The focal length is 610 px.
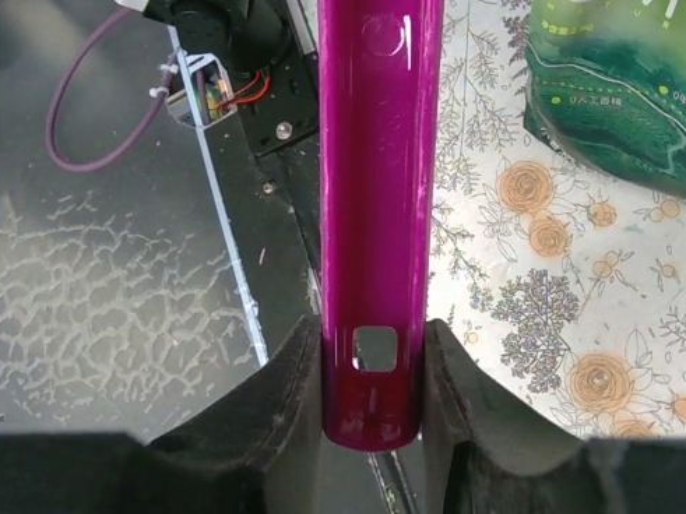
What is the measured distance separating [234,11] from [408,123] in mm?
362

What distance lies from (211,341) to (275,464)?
0.46 metres

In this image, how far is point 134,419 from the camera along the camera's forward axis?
1.735 feet

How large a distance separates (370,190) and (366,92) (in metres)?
0.02

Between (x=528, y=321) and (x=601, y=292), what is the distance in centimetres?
5.3

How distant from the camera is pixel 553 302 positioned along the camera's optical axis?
416 mm

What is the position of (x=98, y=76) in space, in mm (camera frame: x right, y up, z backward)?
(-241, 179, -608)

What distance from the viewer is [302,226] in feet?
1.63

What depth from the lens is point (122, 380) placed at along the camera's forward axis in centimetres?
54.0

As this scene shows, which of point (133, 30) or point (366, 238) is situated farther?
point (133, 30)

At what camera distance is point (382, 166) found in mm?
112

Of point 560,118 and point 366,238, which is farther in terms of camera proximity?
point 560,118

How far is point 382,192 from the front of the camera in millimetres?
113

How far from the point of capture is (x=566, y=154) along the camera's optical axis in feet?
1.26

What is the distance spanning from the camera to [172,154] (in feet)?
1.83

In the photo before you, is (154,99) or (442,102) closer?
(442,102)

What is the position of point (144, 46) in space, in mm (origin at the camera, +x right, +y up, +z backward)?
(-191, 203, -592)

